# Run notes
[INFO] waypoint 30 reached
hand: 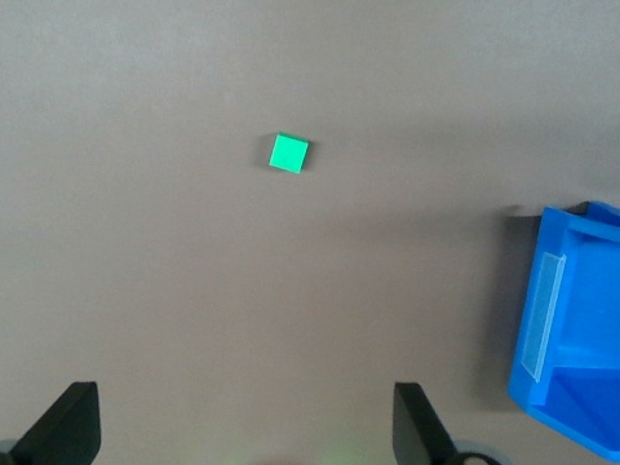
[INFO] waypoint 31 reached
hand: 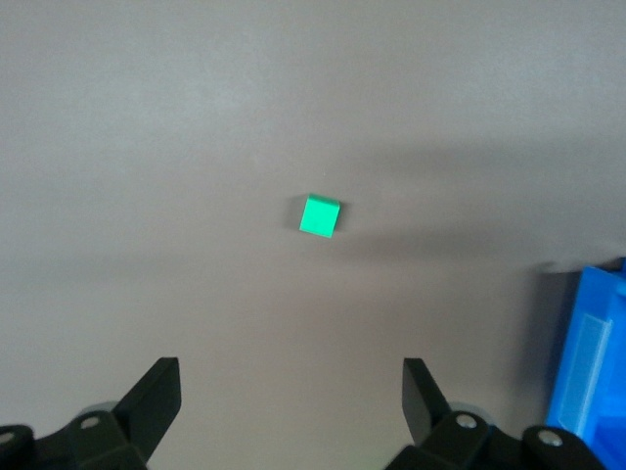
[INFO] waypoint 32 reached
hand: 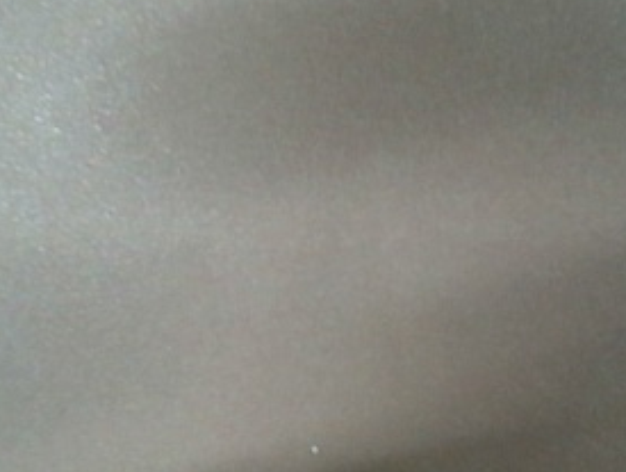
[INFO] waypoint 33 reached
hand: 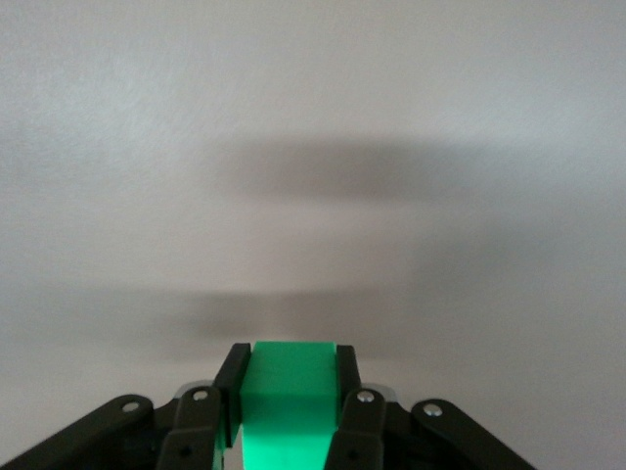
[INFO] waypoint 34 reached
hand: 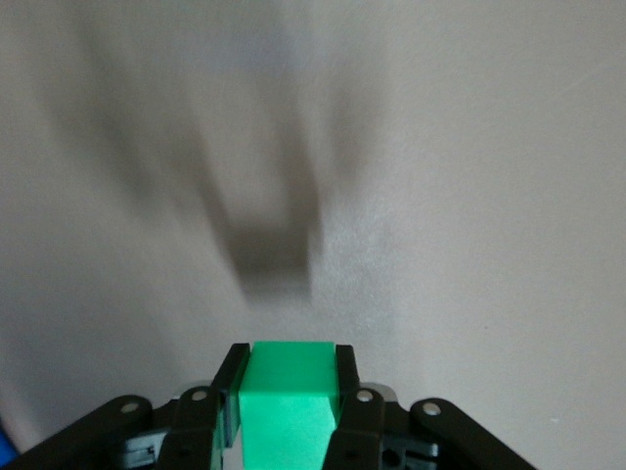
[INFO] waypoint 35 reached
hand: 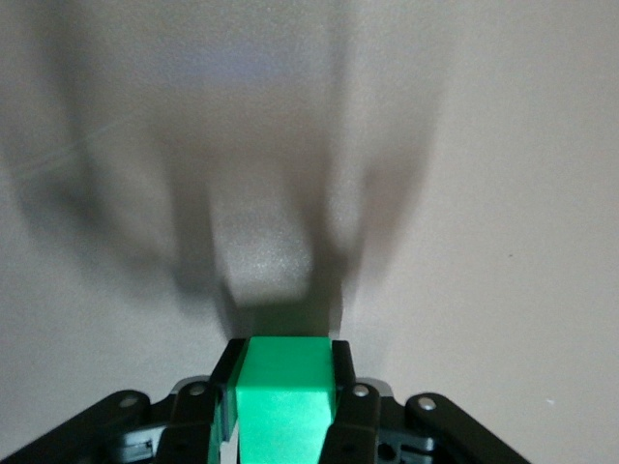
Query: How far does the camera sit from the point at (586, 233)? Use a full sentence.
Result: The point at (586, 233) has a depth from the camera of 0.155 m.
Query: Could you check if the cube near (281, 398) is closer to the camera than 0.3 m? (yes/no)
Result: Yes
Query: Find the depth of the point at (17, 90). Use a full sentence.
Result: From the lens, the point at (17, 90) is about 0.107 m away.
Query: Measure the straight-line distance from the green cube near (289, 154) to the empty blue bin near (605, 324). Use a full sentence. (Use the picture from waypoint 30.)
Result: The vector from the green cube near (289, 154) to the empty blue bin near (605, 324) has a length of 0.445 m.
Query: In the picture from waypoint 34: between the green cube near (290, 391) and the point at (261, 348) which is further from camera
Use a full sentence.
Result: In terms of distance to the camera, between the green cube near (290, 391) and the point at (261, 348) the larger belongs to the point at (261, 348).
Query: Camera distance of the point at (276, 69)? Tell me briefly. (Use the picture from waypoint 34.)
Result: The depth of the point at (276, 69) is 0.147 m.
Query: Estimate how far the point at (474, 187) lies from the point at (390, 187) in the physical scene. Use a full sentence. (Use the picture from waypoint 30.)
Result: The point at (390, 187) and the point at (474, 187) sit about 0.097 m from each other.
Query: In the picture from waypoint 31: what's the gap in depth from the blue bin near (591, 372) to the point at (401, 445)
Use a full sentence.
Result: From the viewpoint, the point at (401, 445) is farther than the blue bin near (591, 372) by approximately 0.115 m.
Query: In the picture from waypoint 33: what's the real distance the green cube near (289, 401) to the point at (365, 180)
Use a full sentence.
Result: As the crow flies, the green cube near (289, 401) to the point at (365, 180) is 0.116 m.
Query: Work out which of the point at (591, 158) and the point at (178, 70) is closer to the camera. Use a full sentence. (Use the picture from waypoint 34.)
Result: From the camera's viewpoint, the closer of the point at (591, 158) and the point at (178, 70) is the point at (178, 70).
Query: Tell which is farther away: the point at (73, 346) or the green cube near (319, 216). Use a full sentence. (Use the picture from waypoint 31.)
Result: Of the point at (73, 346) and the green cube near (319, 216), the one sitting further away is the point at (73, 346).
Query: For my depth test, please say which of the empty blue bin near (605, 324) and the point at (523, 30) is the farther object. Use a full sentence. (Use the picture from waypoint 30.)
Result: Looking at the empty blue bin near (605, 324) and the point at (523, 30), the one further back is the empty blue bin near (605, 324).
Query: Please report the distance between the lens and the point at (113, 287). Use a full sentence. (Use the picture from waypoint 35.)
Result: The camera's distance to the point at (113, 287) comes out to 0.144 m.
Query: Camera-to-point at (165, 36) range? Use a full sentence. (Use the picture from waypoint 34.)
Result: In camera coordinates, the point at (165, 36) has a depth of 0.140 m.
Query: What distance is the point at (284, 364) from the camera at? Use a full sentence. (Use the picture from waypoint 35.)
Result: Along the camera's viewing axis, the point at (284, 364) is 0.139 m out.
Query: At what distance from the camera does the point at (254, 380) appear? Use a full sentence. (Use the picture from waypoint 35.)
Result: The distance between the lens and the point at (254, 380) is 0.129 m.
